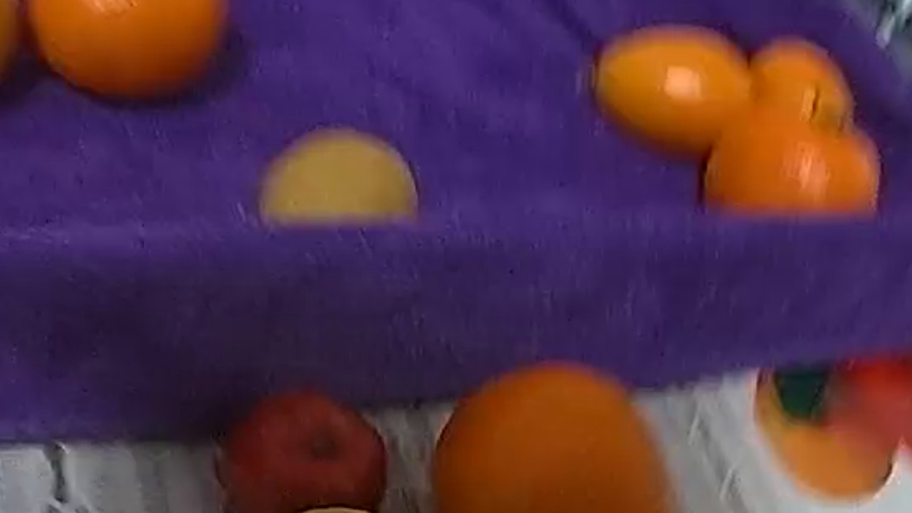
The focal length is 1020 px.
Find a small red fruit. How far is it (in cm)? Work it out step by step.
Position in the image: (295, 455)
Edges: (220, 481), (379, 438)
Size in pixels = √((379 − 220)² + (481 − 438)²) = 165 px
True size ≈ 2.3 cm
Depth = focal length × true size / size in pixels = 1020 × 2.3 / 165 = 14.2 cm
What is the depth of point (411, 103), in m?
0.234
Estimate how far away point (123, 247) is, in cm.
13.1
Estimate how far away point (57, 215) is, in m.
0.176
